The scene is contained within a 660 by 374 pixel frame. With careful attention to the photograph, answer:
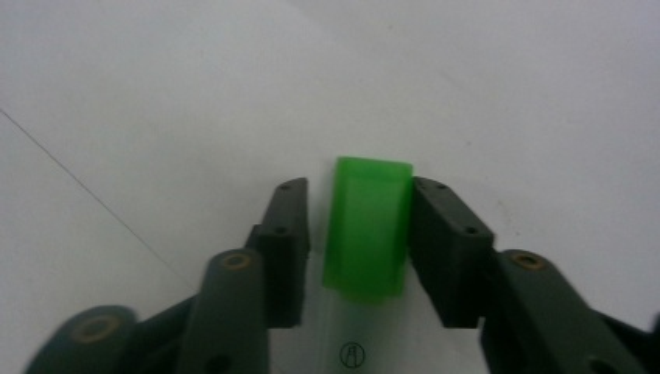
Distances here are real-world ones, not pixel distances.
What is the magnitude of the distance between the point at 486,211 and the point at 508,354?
0.057 metres

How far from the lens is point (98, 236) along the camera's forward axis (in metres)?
0.116

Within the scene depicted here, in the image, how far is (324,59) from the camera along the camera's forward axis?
117mm

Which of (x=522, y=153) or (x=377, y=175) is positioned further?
(x=522, y=153)

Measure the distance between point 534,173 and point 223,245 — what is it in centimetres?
10.5

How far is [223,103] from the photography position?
0.385ft

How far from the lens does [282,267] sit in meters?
0.070

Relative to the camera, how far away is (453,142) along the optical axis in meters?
0.112

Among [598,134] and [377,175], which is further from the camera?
[598,134]

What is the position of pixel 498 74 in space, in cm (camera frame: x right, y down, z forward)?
(5.7, -3.8, 11.3)

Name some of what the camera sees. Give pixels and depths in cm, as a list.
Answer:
- green cap [368,226]: 9.4 cm

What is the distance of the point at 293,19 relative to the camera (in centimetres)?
11.8

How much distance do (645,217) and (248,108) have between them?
13.4cm

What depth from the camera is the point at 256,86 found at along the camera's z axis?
0.117m

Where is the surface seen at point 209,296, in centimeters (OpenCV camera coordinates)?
(-2.0, 1.9, 5.7)

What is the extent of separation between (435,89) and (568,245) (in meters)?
0.066

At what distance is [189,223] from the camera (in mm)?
114
